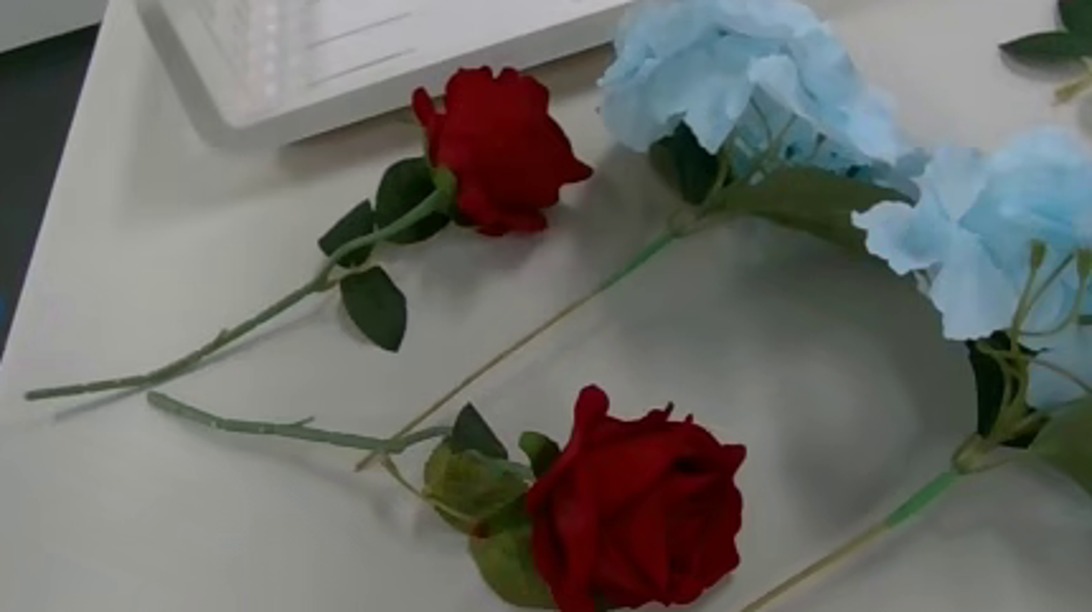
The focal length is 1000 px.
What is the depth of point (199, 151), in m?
0.644
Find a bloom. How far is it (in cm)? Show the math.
Location: (717, 57)
Edges: (615, 59), (863, 83)
Apparent size = √((863 - 615)² + (83 - 59)²) = 249 px
Actual size ≈ 9.8 cm
Distance from the camera = focal length · actual size / apparent size = 1000 · 9.8 / 249 = 39.4 cm
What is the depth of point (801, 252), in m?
0.458
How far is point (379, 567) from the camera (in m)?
0.417
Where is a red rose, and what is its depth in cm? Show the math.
Location: (504, 153)
Edges: (459, 71), (544, 227)
Apparent size = √((544 - 459)² + (227 - 71)²) = 178 px
Actual size ≈ 9.0 cm
Distance from the camera = focal length · actual size / apparent size = 1000 · 9.0 / 178 = 50.6 cm
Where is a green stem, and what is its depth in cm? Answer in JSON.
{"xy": [158, 399], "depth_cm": 51.2}
